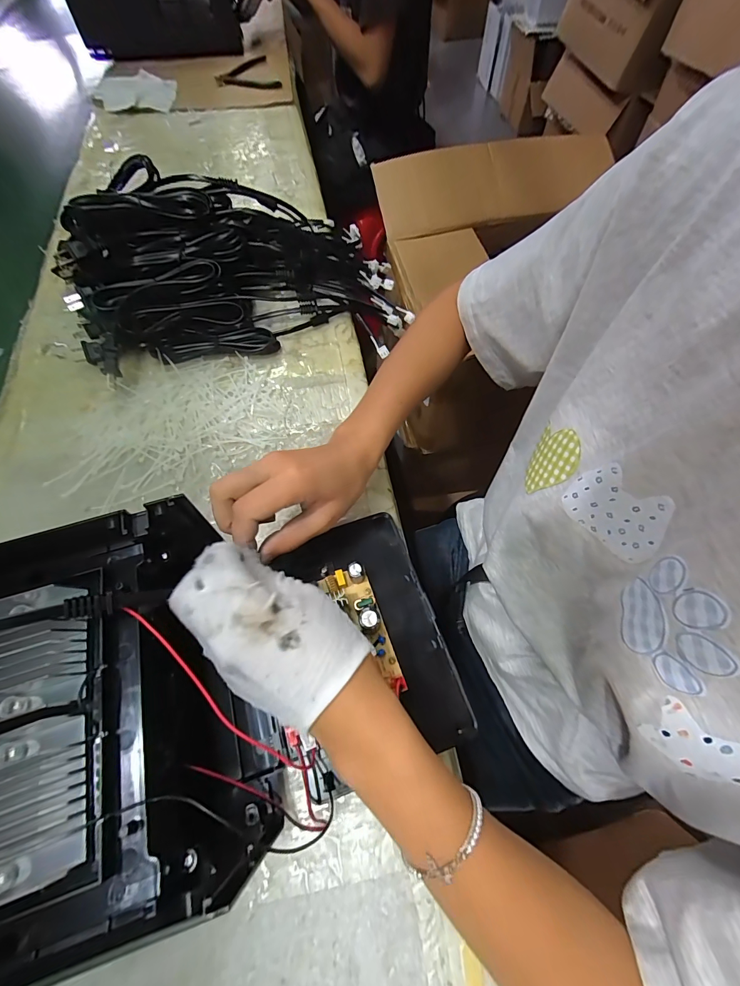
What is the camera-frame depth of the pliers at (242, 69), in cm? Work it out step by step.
Edge pixels: (215, 81), (281, 81)
Real size parallel to the image plane ≈ 14.2 cm
Size in pixels = 281 - 215 = 66 px
Focal length ≈ 380 px
Depth = focal length · real size / size in pixels = 380 · 14.2 / 66 = 81.8 cm
